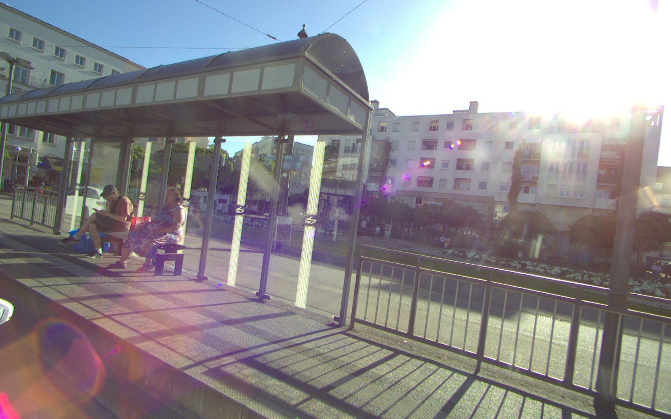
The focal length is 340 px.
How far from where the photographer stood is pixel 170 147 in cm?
605

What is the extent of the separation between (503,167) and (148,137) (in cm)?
4947

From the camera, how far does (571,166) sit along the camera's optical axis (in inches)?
1832

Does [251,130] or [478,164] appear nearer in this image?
[251,130]

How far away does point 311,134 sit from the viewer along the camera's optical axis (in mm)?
4472

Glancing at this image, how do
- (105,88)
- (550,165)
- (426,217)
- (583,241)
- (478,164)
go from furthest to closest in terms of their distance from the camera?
(478,164) → (550,165) → (583,241) → (426,217) → (105,88)

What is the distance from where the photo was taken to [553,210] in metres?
44.7

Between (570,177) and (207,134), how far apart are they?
177 feet

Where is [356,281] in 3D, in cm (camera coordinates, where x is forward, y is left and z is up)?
(856, -49, -149)

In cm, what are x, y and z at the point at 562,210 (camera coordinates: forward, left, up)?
(4417, -2894, 104)

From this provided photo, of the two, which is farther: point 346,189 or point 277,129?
point 346,189

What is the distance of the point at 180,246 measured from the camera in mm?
5467

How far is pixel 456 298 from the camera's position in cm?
825

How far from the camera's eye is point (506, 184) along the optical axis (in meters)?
47.4

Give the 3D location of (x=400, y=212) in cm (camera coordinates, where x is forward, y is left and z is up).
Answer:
(4826, -892, 81)

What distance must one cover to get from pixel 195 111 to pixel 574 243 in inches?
2118

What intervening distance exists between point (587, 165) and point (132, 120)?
164ft

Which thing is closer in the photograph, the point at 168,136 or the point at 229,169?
the point at 168,136

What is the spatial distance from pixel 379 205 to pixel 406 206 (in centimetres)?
1175

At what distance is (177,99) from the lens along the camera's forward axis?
3851mm

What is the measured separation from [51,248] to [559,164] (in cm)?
5054

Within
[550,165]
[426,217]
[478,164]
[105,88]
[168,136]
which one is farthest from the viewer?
[478,164]

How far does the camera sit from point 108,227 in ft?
19.2
